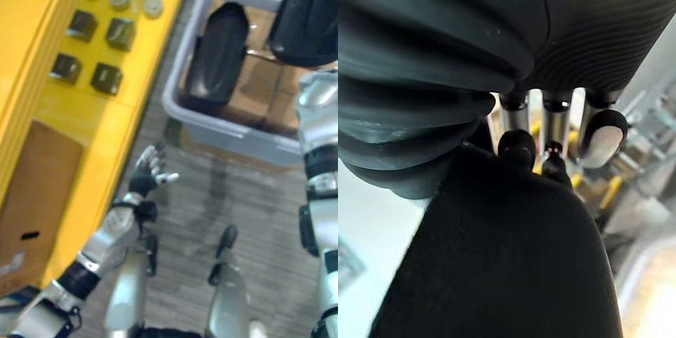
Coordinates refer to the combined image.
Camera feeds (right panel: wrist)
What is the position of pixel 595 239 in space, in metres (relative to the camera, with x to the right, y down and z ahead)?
(0.027, 0.022, 0.063)

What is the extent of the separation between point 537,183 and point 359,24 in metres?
0.056

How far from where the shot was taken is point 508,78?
0.216 ft

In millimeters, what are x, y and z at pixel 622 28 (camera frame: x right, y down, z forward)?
(34, -41, 61)

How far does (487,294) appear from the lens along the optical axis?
0.147 feet

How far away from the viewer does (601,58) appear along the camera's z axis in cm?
7.2

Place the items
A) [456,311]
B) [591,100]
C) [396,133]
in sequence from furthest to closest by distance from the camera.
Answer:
[591,100] → [396,133] → [456,311]

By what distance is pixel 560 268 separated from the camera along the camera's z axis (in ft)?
0.171

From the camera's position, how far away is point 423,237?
0.053m

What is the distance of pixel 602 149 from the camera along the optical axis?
0.361ft

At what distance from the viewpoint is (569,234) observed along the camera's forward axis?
0.059 m

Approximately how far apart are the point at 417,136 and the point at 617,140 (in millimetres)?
90

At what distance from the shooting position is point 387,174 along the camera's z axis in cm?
7.8

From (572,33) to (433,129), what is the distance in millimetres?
51

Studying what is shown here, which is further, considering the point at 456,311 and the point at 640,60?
the point at 640,60

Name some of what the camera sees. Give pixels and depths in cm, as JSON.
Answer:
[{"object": "black housing", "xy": [507, 268], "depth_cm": 4.9}]

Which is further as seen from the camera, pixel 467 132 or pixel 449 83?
pixel 467 132

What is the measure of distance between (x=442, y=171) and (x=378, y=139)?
24 millimetres
